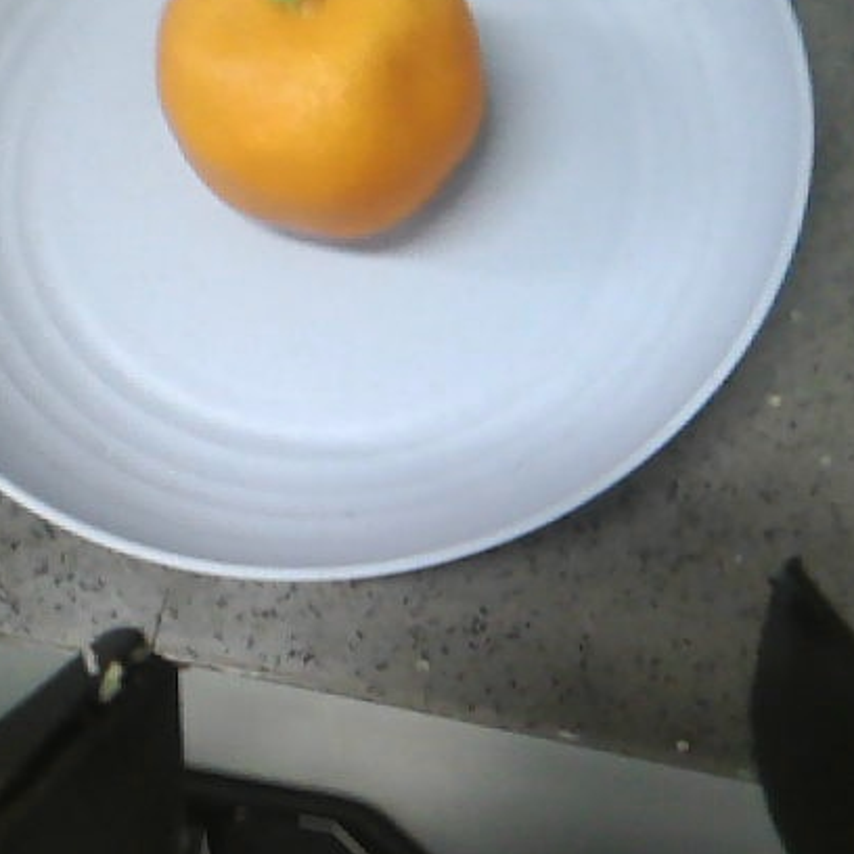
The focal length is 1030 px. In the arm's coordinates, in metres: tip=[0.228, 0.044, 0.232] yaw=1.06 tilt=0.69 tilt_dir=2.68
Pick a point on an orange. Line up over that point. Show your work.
Orange: pixel (323, 93)
Spot straight below the gripper: (489, 734)
Offset right in the image ≈ -0.028 m
Offset up in the image ≈ 0.121 m
Image right, in the arm's axes = (cos(yaw), sin(yaw)) = (cos(1.06), sin(1.06)) = (0.489, 0.872)
Image up, in the arm's axes = (-sin(yaw), cos(yaw)) = (-0.872, 0.489)
Move = offset right × image right + offset up × image up = -0.028 × (0.489, 0.872) + 0.121 × (-0.872, 0.489) = (-0.119, 0.035) m
New position = tip + move = (0.228, 0.044) + (-0.119, 0.035) = (0.109, 0.079) m
Length of the move = √((-0.119)² + 0.035²) = 0.124 m
Lined up to begin with (within 0.02 m)? 0.124 ≥ 0.02, so no
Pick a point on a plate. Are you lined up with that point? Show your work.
Plate: pixel (216, 394)
Spot straight below the gripper: (489, 734)
Offset right in the image ≈ -0.064 m
Offset up in the image ≈ 0.079 m
Image right, in the arm's axes = (cos(yaw), sin(yaw)) = (cos(1.06), sin(1.06)) = (0.489, 0.872)
Image up, in the arm's axes = (-sin(yaw), cos(yaw)) = (-0.872, 0.489)
Move = offset right × image right + offset up × image up = -0.064 × (0.489, 0.872) + 0.079 × (-0.872, 0.489) = (-0.100, -0.017) m
New position = tip + move = (0.228, 0.044) + (-0.100, -0.017) = (0.128, 0.027) m
Length of the move = √((-0.100)² + (-0.017)²) = 0.101 m
Lined up (within 0.02 m)? 0.101 ≥ 0.02, so no
